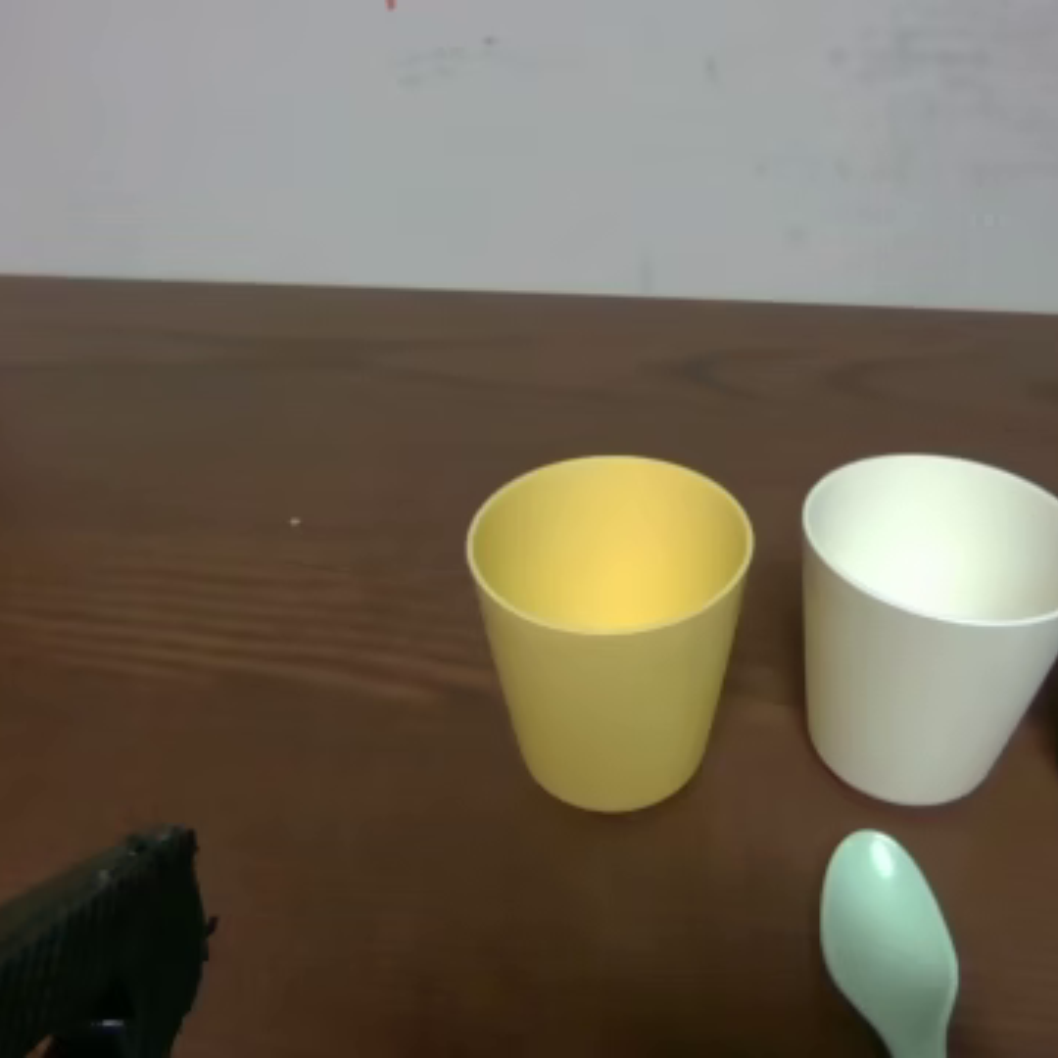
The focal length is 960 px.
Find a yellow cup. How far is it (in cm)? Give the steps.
Location: (609, 539)
Edges: (553, 794), (630, 456)
Size in the image = √((630 - 553)² + (794 - 456)²) = 347 px
Actual size ≈ 10.2 cm
Distance = focal length · actual size / size in the image = 960 · 10.2 / 347 = 28.2 cm
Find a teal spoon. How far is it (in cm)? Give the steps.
Location: (889, 953)
Edges: (831, 967), (945, 929)
Size in the image = √((945 - 831)² + (967 - 929)²) = 120 px
Actual size ≈ 3.2 cm
Distance = focal length · actual size / size in the image = 960 · 3.2 / 120 = 25.6 cm
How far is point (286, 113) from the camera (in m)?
0.542
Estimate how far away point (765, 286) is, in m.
0.578
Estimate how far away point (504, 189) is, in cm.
55.7
